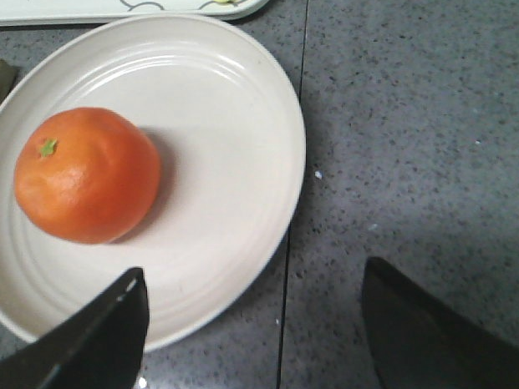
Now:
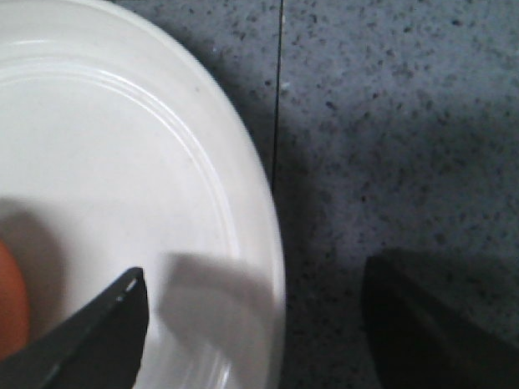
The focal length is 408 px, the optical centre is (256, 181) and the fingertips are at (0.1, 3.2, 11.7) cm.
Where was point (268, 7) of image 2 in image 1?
[297, 30]
